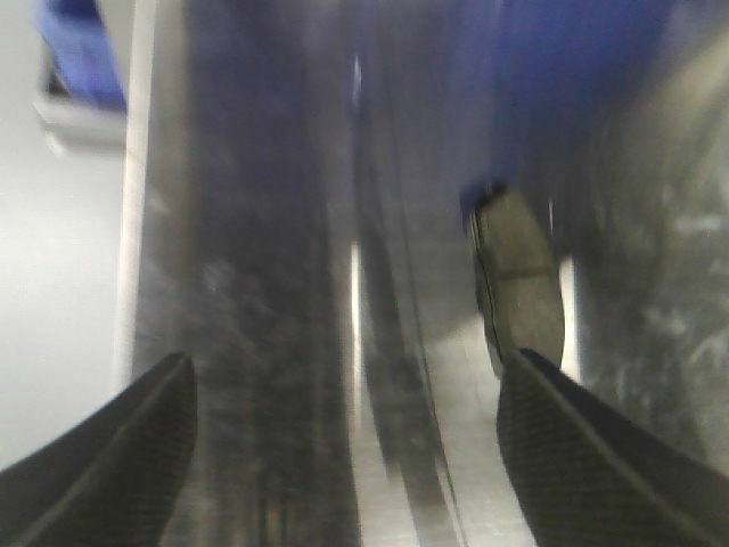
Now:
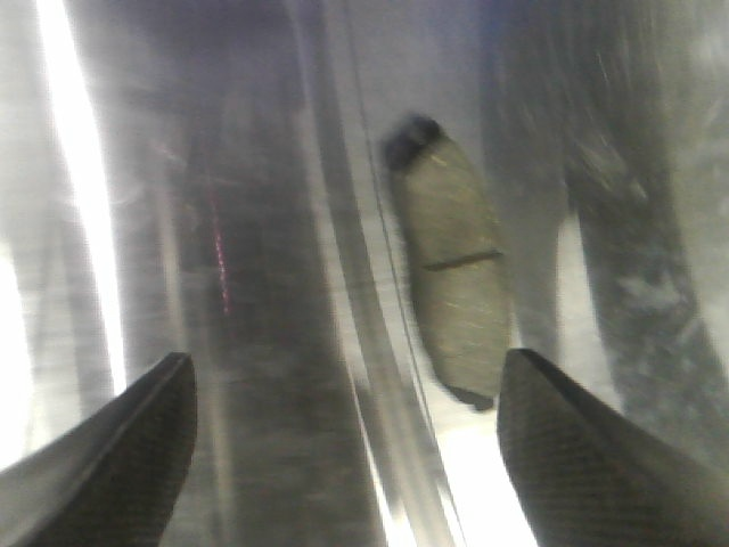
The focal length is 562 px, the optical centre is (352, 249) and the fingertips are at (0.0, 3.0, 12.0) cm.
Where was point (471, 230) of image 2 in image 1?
[532, 253]
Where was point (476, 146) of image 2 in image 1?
[532, 201]
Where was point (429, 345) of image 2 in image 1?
[502, 330]
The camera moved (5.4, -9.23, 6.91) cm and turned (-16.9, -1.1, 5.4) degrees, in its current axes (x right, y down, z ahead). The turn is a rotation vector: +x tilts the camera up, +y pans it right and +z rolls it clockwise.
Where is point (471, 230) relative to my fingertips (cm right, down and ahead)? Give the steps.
Same point in image 1: (532, 253)
Lens distortion: small
Corrected for the turn = (532, 253) rotated by (16.9, 1.1, -5.4) degrees = (544, 63)
Shift in y = 63 - 230 = -167 px
Pixels from centre = 63 - 249 = -186 px
Depth = (focal length · move down - pixels from centre · move ahead) / shift = (562 · (-9.23) - (-186) · 6.91) / (-167) = (-5187.26 - (-1285.26)) / (-167) = -3902 / (-167) = 23.4 cm
Right of the camera = (x - centre x) · depth / focal length = (471 - 352) · 23.4 / 562 = 5.0 cm
Down from the camera = (y - centre y) · depth / focal length = (230 - 249) · 23.4 / 562 = -0.8 cm
Offset = (right, down, depth) - fingertips = (5.0, -0.8, 23.4) - (0.0, 3.0, 12.0) = (5.0, -3.8, 11.4) cm
If I closed now, would that point be between the fingertips? no
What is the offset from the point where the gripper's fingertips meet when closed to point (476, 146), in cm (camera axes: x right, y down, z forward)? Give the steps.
Same point in image 1: (532, 201)
Lens distortion: small
Corrected for the turn = (532, 201) rotated by (16.9, 1.1, -5.4) degrees = (545, 4)
Shift in y = 4 - 146 = -142 px
Pixels from centre = 4 - 249 = -245 px
Depth = (focal length · move down - pixels from centre · move ahead) / shift = (562 · (-9.23) - (-245) · 6.91) / (-142) = (-5187.26 - (-1692.95)) / (-142) = -3494.31 / (-142) = 24.6 cm
Right of the camera = (x - centre x) · depth / focal length = (476 - 352) · 24.6 / 562 = 5.4 cm
Down from the camera = (y - centre y) · depth / focal length = (146 - 249) · 24.6 / 562 = -4.5 cm
Offset = (right, down, depth) - fingertips = (5.4, -4.5, 24.6) - (0.0, 3.0, 12.0) = (5.4, -7.5, 12.6) cm
If I closed now, would that point be between the fingertips? no
